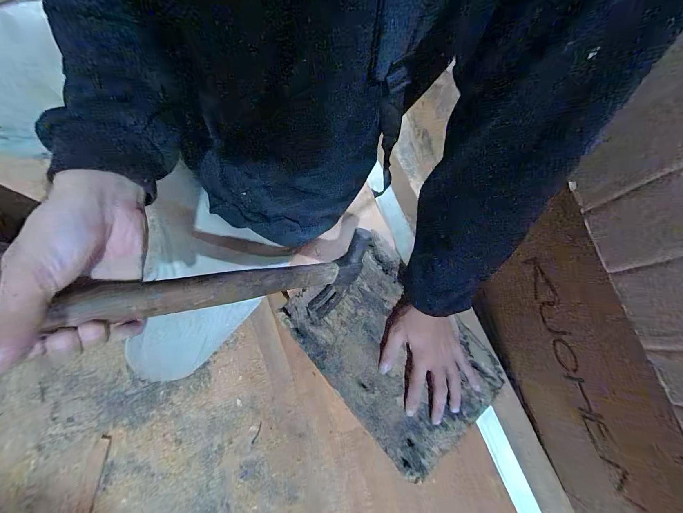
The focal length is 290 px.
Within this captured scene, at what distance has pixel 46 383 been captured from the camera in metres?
0.656

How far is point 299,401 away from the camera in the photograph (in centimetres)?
51.5

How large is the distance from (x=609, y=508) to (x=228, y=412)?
65.6cm

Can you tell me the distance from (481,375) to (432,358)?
0.085 m

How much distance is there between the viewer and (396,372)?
15.90 inches

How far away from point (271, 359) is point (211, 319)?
192 mm

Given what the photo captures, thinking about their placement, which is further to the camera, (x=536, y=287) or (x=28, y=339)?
(x=536, y=287)

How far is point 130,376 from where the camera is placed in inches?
25.91

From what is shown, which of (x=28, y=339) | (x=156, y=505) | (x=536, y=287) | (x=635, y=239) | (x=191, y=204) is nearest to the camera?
(x=28, y=339)

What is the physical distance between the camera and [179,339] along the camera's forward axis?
1.264 feet

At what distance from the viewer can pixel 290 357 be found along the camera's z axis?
0.515 metres

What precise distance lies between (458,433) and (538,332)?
188mm

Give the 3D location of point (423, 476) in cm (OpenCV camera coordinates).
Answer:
(10.5, 28.2, 37.4)

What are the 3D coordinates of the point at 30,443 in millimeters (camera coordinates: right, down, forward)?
(-671, 402, 629)

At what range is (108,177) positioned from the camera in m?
0.211

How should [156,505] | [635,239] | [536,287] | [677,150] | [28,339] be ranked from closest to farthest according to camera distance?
[28,339] < [677,150] < [635,239] < [536,287] < [156,505]

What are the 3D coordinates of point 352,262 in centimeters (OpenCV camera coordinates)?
(1.5, 0.9, 39.3)

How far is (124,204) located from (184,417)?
60.4cm

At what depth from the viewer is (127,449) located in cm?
62.4

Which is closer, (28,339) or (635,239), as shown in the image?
(28,339)

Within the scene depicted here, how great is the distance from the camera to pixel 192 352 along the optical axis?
40.6cm

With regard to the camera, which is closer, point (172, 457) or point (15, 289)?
point (15, 289)

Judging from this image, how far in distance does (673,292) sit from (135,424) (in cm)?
88.6
